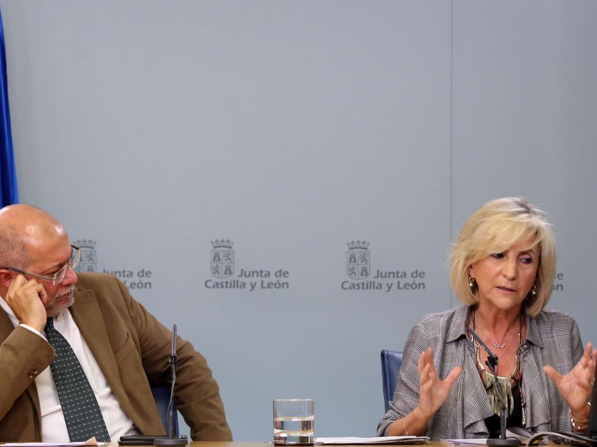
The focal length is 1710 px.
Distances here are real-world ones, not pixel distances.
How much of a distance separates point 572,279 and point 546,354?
3224mm

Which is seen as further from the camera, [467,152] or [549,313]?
[467,152]

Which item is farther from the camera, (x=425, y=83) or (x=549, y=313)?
(x=425, y=83)

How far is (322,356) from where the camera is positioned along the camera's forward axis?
8.63 m

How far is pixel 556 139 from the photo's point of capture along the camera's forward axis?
8908 mm

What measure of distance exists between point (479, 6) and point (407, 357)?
3.53 metres

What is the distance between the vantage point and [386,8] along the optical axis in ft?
28.9

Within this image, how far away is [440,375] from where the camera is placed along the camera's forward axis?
18.6 feet

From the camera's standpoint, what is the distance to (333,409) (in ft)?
28.2

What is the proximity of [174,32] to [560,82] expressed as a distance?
2.02 meters

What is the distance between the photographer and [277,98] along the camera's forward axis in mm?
8726

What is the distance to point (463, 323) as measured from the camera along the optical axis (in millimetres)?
5809

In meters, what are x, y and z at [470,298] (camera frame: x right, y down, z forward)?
(0.60, 0.26, 5.94)

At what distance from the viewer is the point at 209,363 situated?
8.55m

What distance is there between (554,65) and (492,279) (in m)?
3.45

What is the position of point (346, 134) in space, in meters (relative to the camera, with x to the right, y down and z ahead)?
(0.25, -0.46, 8.74)

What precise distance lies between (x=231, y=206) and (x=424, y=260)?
1023mm

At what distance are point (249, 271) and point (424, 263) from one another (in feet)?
2.95

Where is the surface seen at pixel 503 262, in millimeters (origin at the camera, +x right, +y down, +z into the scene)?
(679, 131, 5688)

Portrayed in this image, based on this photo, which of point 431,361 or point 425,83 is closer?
point 431,361

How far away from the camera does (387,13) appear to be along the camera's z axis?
880 centimetres
